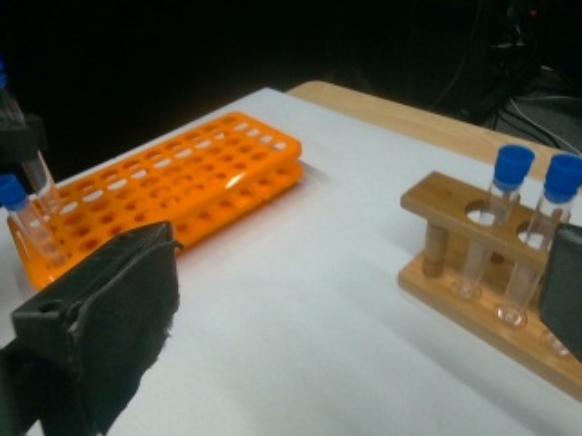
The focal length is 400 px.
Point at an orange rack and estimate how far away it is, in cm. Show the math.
Position in the image: (206, 175)
Edge pixels: (23, 260), (296, 141)
Size in pixels = √((296 - 23)² + (260 - 141)²) = 298 px
Physical size ≈ 24.1 cm
Depth = focal length × physical size / size in pixels = 400 × 24.1 / 298 = 32.3 cm
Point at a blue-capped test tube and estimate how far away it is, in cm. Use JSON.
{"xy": [515, 158], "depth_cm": 18.6}
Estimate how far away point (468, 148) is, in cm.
46.1
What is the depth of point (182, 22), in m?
1.124
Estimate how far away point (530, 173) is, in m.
0.409
